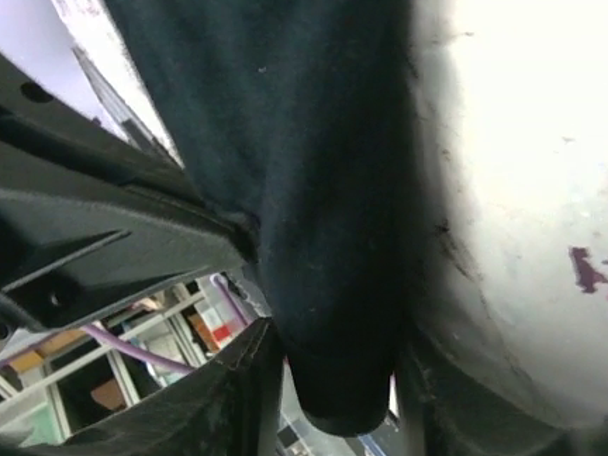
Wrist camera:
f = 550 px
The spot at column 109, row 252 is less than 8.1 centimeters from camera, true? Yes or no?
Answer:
no
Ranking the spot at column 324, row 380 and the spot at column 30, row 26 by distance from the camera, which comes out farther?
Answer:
the spot at column 30, row 26
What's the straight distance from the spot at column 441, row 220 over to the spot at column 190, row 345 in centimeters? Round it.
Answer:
approximately 293 centimeters
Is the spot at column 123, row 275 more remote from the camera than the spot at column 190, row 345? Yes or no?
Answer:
no
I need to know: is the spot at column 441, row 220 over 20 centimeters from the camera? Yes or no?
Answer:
no
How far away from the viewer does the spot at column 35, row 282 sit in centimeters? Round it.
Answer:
approximately 19 centimeters
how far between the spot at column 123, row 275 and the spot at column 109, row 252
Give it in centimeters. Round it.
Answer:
approximately 1 centimeter
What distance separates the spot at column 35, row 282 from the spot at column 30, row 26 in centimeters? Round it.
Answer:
approximately 56 centimeters
